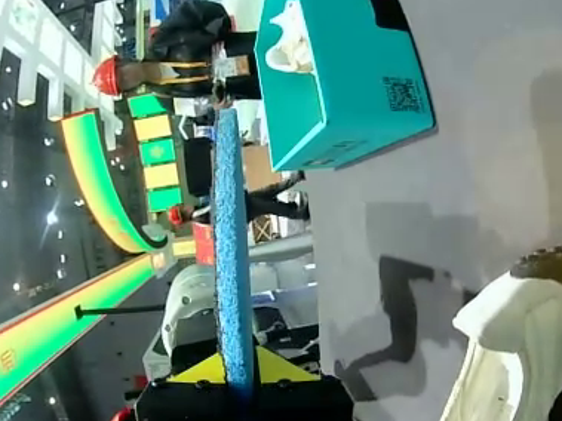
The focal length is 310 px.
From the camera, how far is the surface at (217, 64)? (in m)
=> Along the camera's viewing axis, the surface at (217, 64) is 1.339 m out.
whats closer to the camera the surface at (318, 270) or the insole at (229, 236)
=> Measured from the camera, the closer of the surface at (318, 270) and the insole at (229, 236) is the insole at (229, 236).
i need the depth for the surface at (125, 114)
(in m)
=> The estimated depth of the surface at (125, 114) from the camera is 6.878 m.
